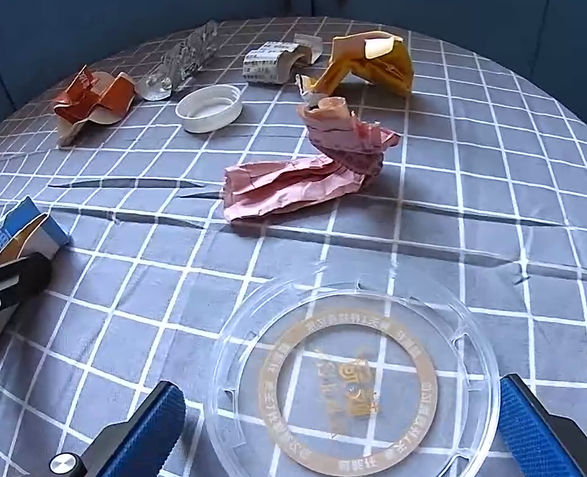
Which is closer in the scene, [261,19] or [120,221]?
[120,221]

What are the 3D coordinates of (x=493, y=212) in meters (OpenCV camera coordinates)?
(0.089, -0.013, 0.155)

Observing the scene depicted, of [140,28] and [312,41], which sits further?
[140,28]

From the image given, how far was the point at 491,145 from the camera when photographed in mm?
186

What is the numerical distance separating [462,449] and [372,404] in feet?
0.106

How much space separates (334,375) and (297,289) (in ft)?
0.119

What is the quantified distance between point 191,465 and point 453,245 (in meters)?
0.127

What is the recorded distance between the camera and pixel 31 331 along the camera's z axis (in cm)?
14.3

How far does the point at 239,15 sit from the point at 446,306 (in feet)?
1.283

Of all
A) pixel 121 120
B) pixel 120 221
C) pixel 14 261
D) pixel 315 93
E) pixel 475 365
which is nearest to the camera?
pixel 475 365

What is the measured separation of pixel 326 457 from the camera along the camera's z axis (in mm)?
102

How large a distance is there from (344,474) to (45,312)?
145mm

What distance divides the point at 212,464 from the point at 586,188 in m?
0.213

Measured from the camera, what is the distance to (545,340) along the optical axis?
0.372 ft

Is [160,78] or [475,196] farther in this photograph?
[160,78]

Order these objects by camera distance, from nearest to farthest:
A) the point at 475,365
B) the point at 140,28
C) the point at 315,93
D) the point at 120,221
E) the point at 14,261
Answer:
the point at 475,365
the point at 14,261
the point at 120,221
the point at 315,93
the point at 140,28

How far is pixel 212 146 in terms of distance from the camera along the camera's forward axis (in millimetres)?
208

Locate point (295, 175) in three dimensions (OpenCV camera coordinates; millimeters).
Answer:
(1, -29, 175)

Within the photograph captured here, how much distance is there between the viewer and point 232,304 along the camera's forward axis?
14.1 centimetres

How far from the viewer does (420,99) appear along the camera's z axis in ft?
0.720

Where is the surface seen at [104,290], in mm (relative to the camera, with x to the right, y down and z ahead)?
(-83, 21, 153)

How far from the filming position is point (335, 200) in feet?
0.554

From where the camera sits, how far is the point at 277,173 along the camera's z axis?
17.1 centimetres
